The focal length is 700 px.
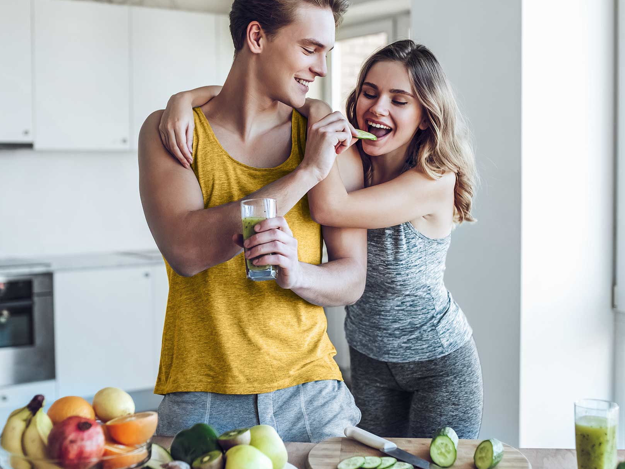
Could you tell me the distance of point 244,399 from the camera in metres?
1.44

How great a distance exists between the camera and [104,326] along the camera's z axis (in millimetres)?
4371

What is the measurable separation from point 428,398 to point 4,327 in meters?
2.97

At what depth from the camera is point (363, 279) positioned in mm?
1601

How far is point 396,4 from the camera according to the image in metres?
4.76

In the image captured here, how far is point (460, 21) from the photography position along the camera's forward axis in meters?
3.05

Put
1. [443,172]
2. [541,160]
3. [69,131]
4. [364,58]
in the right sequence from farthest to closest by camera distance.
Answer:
[364,58] → [69,131] → [541,160] → [443,172]

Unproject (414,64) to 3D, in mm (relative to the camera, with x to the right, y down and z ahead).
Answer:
(282, -469, 1943)

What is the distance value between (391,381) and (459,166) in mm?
663

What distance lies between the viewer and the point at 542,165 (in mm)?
2850

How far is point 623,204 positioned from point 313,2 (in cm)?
198

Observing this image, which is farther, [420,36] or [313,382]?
[420,36]

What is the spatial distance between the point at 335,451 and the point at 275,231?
42 cm

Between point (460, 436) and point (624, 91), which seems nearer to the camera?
point (460, 436)

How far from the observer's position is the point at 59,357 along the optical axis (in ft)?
13.9

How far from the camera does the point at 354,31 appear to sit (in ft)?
17.5

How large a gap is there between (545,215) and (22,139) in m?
3.15

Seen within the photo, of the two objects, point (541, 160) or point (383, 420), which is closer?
point (383, 420)

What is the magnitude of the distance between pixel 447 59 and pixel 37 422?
2.56 meters

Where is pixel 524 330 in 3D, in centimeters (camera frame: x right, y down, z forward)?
(86, 39, 283)

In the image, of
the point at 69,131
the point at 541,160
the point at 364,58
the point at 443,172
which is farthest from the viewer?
the point at 364,58

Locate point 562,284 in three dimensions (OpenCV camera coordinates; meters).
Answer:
(1.04, 0.21, 2.91)

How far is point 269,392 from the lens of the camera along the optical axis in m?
1.44
